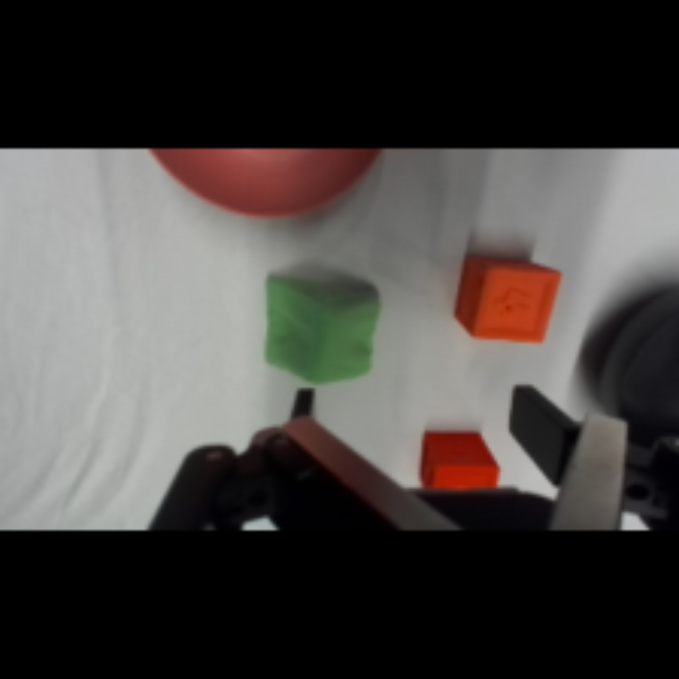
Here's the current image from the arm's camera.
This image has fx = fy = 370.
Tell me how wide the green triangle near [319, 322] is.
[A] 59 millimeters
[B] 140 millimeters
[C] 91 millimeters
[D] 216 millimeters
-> C
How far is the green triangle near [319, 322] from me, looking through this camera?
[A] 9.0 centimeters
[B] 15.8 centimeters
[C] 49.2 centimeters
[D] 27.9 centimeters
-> D
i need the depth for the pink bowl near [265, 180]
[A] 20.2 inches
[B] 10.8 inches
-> B
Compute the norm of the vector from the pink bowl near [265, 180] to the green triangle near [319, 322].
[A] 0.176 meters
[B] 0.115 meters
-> B
